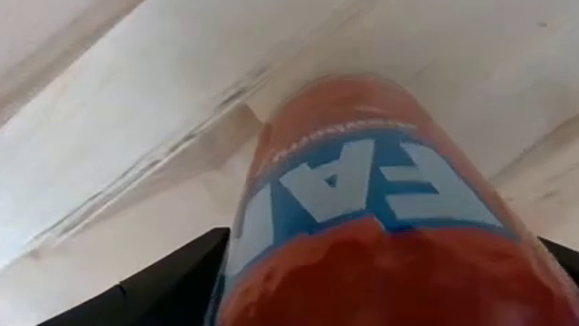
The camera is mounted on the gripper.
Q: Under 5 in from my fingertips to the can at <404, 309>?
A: Yes.
